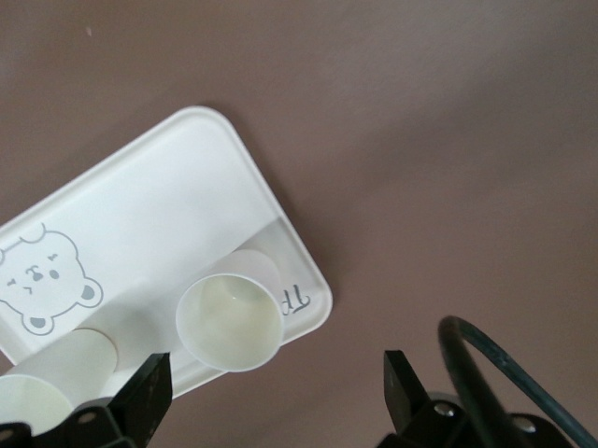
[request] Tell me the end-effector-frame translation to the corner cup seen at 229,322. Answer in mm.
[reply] left by 52; down by 45; forward by 154
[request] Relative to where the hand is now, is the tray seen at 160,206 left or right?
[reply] left
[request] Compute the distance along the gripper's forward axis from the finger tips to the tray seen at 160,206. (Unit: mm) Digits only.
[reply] 159
